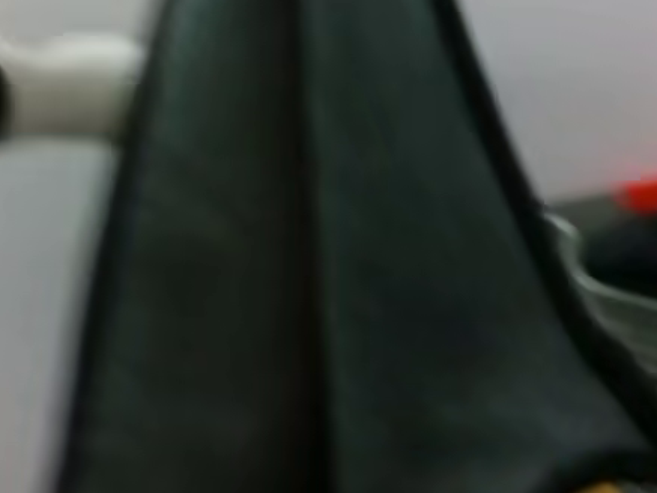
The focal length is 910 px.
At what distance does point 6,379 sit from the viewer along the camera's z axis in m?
0.785

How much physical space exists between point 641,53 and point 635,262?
186 mm

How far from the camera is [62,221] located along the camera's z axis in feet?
2.466

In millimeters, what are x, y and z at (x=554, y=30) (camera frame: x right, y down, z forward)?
(168, -161, 688)

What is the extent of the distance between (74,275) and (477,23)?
0.384 metres

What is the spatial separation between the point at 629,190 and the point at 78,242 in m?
0.441

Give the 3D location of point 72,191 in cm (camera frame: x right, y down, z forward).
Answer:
(-20.9, -4.5, 74.4)

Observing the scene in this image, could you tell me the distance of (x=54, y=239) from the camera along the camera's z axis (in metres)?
0.758

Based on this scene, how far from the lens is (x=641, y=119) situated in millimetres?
694

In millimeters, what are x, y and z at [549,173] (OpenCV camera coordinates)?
(169, -56, 701)

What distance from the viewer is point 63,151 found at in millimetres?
736

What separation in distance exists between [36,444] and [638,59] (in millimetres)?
585

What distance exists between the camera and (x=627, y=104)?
27.27 inches

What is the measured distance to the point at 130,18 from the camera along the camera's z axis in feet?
2.291

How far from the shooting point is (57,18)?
2.300 feet

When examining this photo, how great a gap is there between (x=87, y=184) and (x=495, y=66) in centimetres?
33.6

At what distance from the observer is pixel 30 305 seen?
76.6 cm

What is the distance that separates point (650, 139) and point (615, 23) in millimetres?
90
